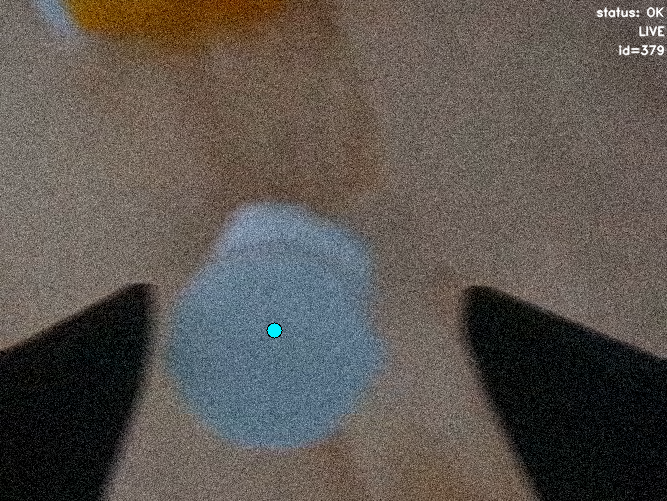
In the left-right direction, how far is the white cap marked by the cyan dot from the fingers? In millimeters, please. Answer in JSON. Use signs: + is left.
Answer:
{"left_mm": 10}
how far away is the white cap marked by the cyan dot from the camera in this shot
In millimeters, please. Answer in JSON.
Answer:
{"value_mm": 93}
